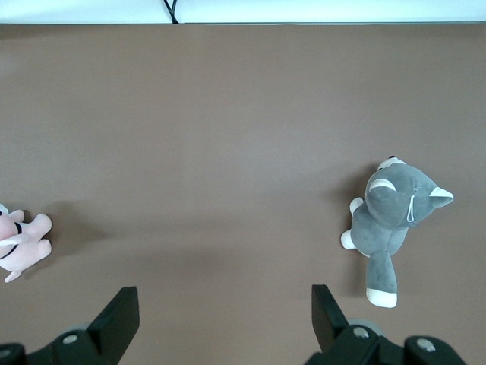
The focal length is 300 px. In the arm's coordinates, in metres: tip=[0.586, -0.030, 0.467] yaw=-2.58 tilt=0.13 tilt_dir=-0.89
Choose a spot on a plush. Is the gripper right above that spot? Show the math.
Plush: at (402, 195)
Spot straight below the gripper: (241, 214)
Error right in the picture ≈ 0.271 m
Error up in the picture ≈ 0.041 m
Picture right, in the arm's axes = (cos(yaw), sin(yaw)) = (cos(-2.58), sin(-2.58)) = (-0.846, -0.533)
Picture up, in the arm's axes = (-sin(yaw), cos(yaw)) = (0.533, -0.846)
Move = error right × picture right + error up × picture up = 0.271 × (-0.846, -0.533) + 0.041 × (0.533, -0.846) = (-0.207, -0.179) m
Goal = tip + move = (0.586, -0.030) + (-0.207, -0.179) = (0.379, -0.209) m
Length of the move = √((-0.207)² + (-0.179)²) = 0.274 m
Lined up (within 0.02 m)? 0.274 ≥ 0.02, so no
